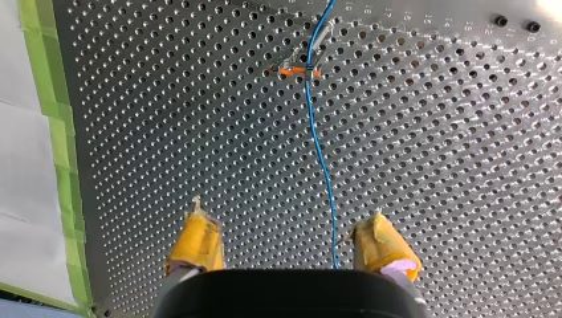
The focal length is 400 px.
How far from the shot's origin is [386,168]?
0.492 m

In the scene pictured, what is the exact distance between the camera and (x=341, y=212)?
0.540m

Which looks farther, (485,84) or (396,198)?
(396,198)

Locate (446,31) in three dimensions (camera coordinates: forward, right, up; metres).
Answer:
(0.402, 0.164, 0.140)

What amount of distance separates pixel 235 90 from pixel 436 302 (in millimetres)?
414

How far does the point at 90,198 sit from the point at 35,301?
375mm

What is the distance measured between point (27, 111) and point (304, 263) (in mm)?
462

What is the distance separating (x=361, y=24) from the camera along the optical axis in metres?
0.418

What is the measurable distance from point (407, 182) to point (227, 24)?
284 millimetres

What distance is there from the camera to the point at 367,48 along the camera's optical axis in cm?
42.8

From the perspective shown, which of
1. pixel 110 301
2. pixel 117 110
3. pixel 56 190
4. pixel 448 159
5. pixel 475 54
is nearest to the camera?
pixel 475 54

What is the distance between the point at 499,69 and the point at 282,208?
31.0 centimetres

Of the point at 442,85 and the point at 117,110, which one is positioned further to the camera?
the point at 117,110

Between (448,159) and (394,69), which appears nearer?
(394,69)

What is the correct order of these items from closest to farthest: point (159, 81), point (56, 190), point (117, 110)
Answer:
point (159, 81) → point (117, 110) → point (56, 190)

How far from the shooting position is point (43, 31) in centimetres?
50.7

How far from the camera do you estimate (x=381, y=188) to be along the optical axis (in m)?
0.511

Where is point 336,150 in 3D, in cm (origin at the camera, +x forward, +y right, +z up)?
(49.8, 6.7, 2.5)

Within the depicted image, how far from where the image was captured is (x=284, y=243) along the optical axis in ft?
1.944

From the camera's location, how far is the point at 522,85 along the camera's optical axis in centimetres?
41.1

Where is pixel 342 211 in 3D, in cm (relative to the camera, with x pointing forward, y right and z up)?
(53.8, 8.1, -5.6)

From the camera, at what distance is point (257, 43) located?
452mm

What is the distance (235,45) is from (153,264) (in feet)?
1.352
